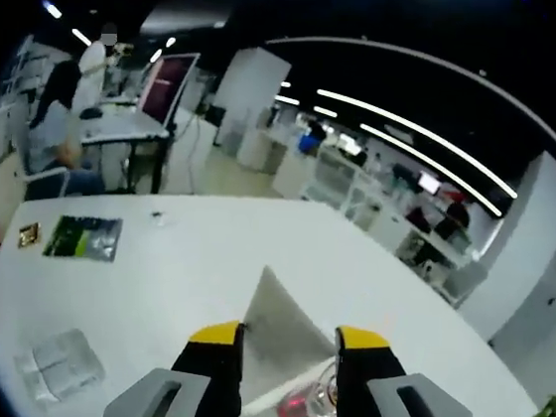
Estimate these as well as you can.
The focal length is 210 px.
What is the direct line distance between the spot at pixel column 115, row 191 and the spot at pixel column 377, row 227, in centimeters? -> 238.5 cm
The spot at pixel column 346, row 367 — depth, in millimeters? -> 61 mm
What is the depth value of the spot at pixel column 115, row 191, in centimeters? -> 123.6 cm
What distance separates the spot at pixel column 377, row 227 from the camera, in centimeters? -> 197.9 cm
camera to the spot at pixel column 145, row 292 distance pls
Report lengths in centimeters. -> 23.8 cm
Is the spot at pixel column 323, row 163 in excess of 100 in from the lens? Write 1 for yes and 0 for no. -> 0
